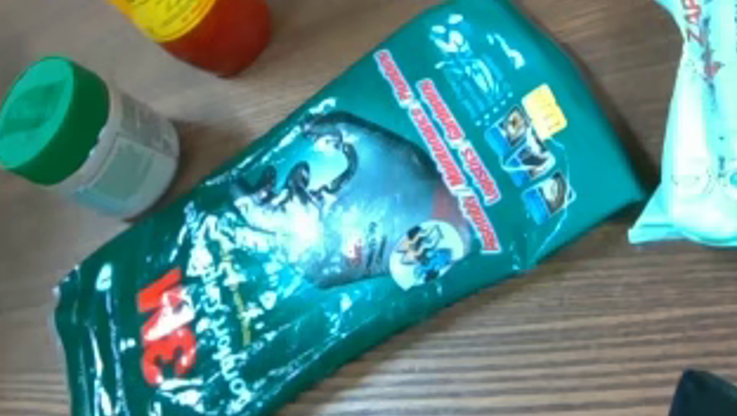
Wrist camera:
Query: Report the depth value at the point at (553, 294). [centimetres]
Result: Around 30 centimetres.
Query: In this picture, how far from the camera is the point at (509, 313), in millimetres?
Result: Around 306 millimetres.
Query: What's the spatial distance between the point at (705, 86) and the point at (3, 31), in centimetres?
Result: Around 55 centimetres.
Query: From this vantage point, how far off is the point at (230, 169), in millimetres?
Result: Around 389 millimetres.
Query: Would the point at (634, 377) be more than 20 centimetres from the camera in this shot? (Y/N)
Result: Y.
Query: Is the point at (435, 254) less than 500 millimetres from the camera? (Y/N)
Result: Y.
